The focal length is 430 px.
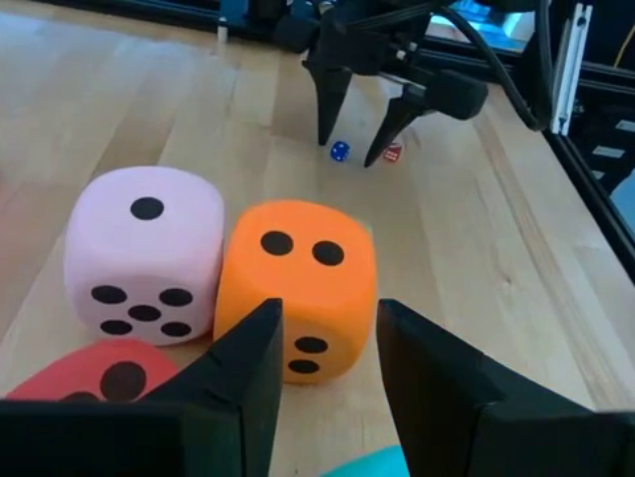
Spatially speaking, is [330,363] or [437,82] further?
[437,82]

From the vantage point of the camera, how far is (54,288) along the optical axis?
0.281 metres

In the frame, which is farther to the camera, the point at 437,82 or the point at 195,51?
the point at 195,51

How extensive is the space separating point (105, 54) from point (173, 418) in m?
0.596

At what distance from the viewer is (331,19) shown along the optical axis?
0.353 meters

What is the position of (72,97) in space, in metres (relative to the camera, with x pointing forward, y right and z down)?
(0.442, -0.264, -0.152)

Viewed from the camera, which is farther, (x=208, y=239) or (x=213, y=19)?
(x=213, y=19)

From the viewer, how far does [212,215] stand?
235mm

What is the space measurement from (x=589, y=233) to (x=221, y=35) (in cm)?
50.8

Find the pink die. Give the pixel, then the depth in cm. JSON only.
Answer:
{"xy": [144, 255], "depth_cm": 20.8}

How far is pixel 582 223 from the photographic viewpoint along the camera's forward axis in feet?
1.479

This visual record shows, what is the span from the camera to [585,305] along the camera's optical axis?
37.8 cm

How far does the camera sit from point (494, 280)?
14.88 inches

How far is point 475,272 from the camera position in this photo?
381 millimetres

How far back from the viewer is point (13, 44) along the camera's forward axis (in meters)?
0.487

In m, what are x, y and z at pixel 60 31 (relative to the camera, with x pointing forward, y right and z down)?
(0.532, -0.335, -0.270)

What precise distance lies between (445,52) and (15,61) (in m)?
0.524

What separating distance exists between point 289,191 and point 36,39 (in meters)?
0.396
